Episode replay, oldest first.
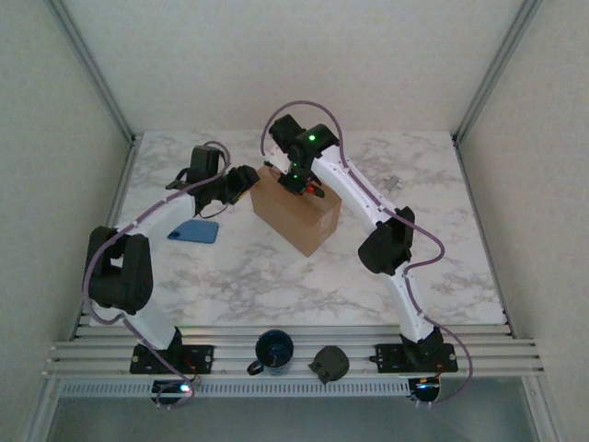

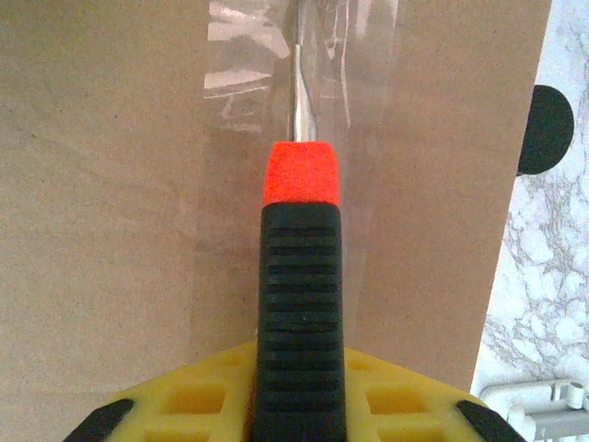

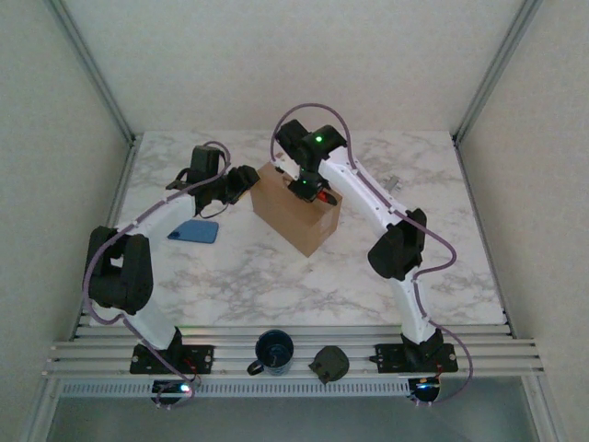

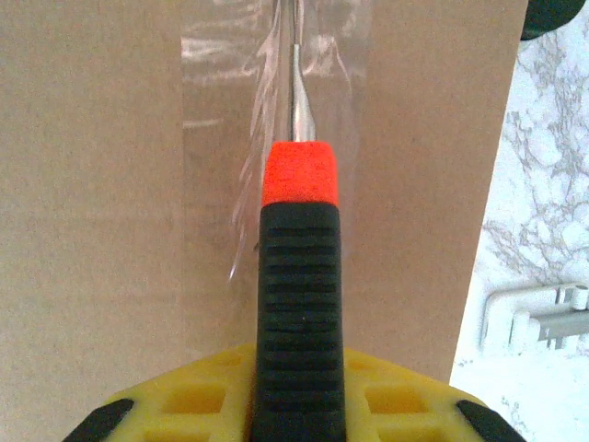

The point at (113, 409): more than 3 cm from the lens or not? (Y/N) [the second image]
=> Y
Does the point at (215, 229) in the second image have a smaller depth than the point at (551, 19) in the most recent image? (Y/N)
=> Y
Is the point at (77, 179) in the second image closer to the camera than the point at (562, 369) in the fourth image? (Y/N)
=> Y
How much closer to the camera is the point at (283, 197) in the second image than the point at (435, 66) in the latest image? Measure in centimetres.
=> 4.0 cm
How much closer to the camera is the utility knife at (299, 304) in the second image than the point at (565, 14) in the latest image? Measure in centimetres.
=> 10.0 cm
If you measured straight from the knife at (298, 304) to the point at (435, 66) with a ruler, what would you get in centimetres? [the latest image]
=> 8.3 cm
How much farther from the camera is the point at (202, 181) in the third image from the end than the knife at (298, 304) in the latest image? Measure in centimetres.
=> 3.0 cm
